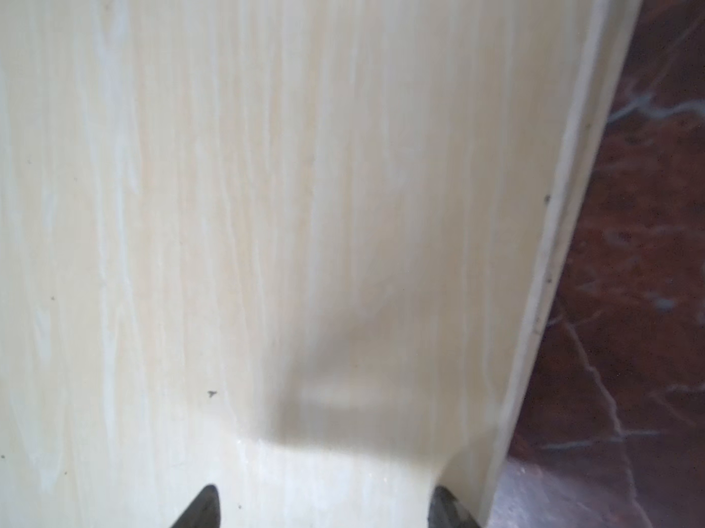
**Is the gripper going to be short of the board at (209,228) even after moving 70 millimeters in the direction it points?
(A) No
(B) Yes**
A

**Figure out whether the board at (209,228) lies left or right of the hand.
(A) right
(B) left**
B

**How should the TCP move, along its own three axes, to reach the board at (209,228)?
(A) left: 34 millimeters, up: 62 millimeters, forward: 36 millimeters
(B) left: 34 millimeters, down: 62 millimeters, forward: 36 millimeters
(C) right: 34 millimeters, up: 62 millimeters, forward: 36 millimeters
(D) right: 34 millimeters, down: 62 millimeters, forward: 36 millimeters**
A

